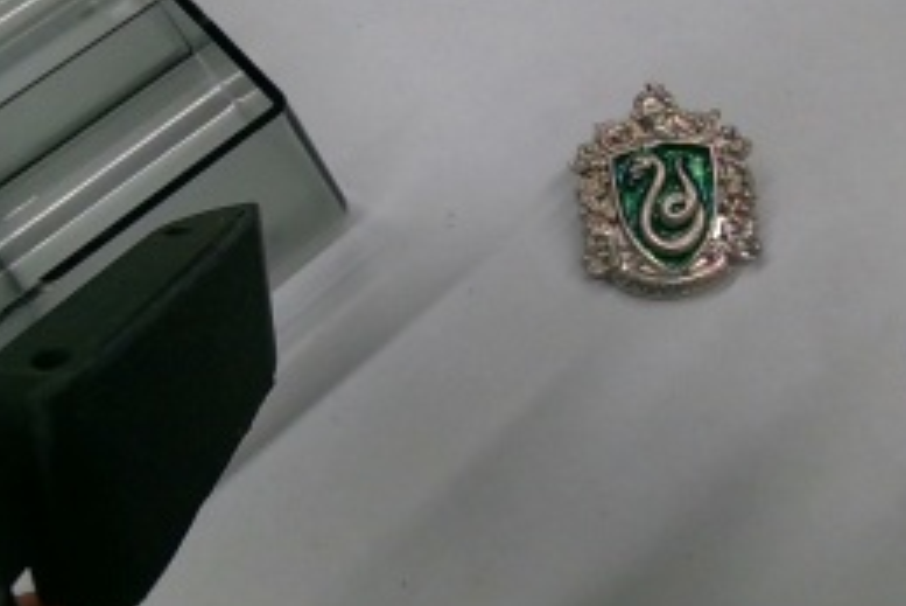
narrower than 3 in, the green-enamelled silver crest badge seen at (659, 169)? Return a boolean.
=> True
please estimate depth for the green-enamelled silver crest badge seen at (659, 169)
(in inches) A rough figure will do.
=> 6 in.
